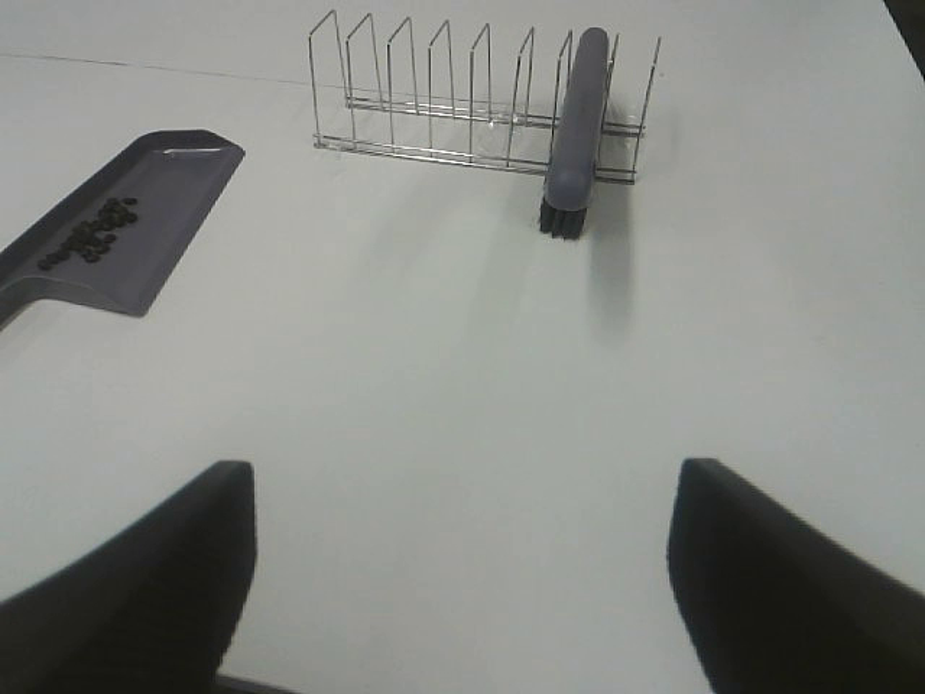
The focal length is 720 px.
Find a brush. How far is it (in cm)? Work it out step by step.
Pixel: (577, 122)
Edge pixels: (557, 128), (598, 137)
Apparent size = sqrt((598 - 557)^2 + (137 - 128)^2) = 42 px
True size: about 3.0 cm
Distance from the camera = focal length * true size / apparent size = 720 * 3.0 / 42 = 51.4 cm
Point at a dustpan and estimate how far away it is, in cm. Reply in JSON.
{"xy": [159, 219], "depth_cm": 58.9}
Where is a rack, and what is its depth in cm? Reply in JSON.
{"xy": [434, 94], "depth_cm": 74.3}
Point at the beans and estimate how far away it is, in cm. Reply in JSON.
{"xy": [91, 233], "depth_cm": 57.0}
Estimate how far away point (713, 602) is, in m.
0.10
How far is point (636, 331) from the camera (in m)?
0.51
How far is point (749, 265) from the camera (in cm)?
55.9
